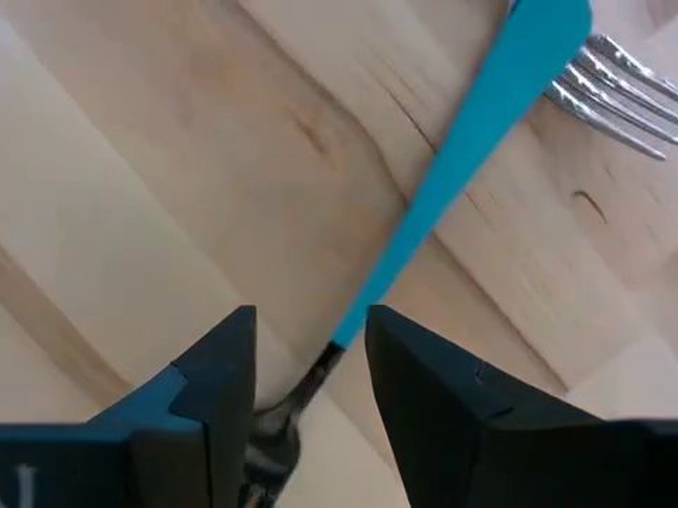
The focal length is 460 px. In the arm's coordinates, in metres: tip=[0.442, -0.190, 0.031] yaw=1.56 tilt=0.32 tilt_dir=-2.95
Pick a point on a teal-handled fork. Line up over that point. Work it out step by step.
Teal-handled fork: pixel (451, 170)
Spot straight below the gripper: (320, 307)
Error right in the picture ≈ 0.037 m
Error up in the picture ≈ 0.039 m
Picture right, in the arm's axes = (cos(yaw), sin(yaw)) = (cos(1.56), sin(1.56)) = (0.011, 1.000)
Picture up, in the arm's axes = (-sin(yaw), cos(yaw)) = (-1.000, 0.011)
Move = error right × picture right + error up × picture up = 0.037 × (0.011, 1.000) + 0.039 × (-1.000, 0.011) = (-0.039, 0.037) m
Goal = tip + move = (0.442, -0.190) + (-0.039, 0.037) = (0.403, -0.153) m
Distance to move = √((-0.039)² + 0.037²) = 0.054 m
Lined up before moving (within 0.02 m)? 0.054 ≥ 0.02, so no
